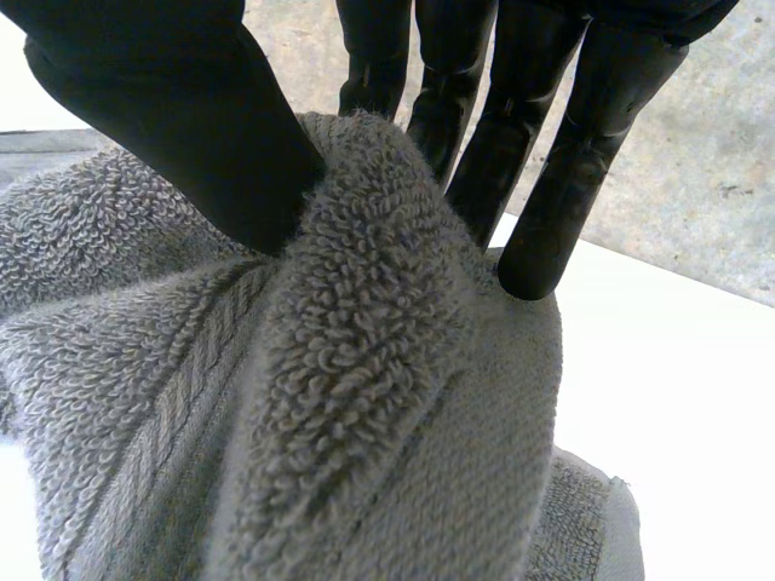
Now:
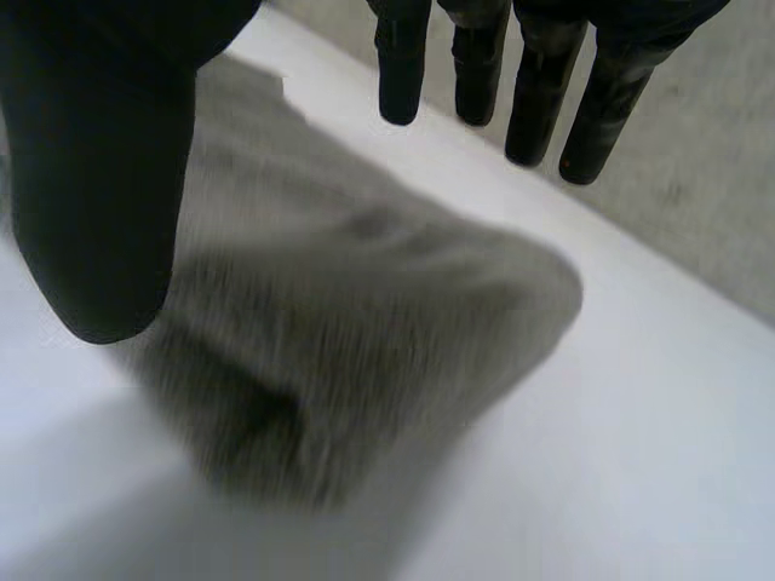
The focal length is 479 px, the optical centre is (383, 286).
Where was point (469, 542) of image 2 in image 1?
out of view
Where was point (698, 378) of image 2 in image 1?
[598, 348]
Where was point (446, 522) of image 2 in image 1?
out of view
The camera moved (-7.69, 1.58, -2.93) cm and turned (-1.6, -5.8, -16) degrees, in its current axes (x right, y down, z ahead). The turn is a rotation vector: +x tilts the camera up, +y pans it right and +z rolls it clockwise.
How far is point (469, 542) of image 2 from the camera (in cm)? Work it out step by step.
Match in image 1: out of view, so can't triangulate
Depth ≈ 26.7 cm
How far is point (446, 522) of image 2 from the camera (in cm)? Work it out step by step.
Match in image 1: out of view, so can't triangulate
Depth ≈ 27.1 cm
